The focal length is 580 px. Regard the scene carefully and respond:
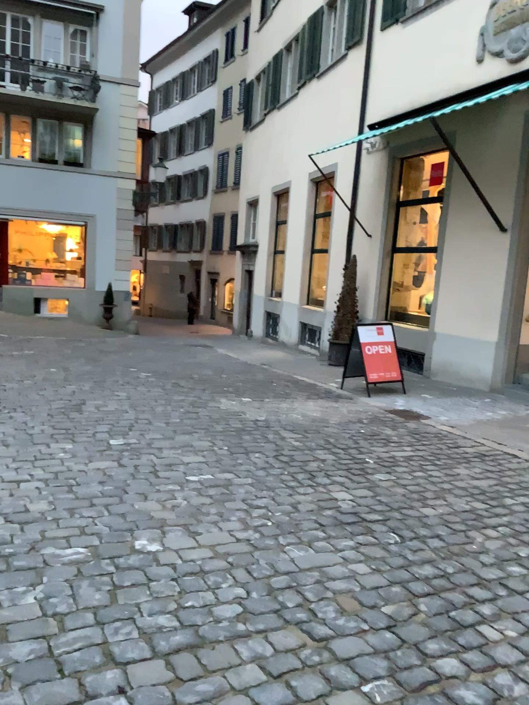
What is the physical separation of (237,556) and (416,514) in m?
1.28

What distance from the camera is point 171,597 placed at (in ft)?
7.68

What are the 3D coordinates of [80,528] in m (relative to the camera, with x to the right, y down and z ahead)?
(-0.90, 0.91, 2.87)

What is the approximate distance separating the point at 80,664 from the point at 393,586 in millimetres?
1373

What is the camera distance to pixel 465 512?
3.64m

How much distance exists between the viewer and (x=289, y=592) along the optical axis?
8.13 feet

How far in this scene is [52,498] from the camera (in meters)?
3.22

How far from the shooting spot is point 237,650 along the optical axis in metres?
2.05

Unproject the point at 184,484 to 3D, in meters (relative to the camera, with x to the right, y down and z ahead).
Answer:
(-0.50, 0.88, 3.68)

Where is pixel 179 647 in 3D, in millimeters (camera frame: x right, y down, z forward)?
(-293, 1052, 2025)

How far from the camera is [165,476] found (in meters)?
3.79

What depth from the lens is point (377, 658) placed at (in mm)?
2086

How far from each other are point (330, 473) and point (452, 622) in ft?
6.10

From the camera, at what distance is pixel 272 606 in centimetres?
236

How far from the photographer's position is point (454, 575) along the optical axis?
109 inches
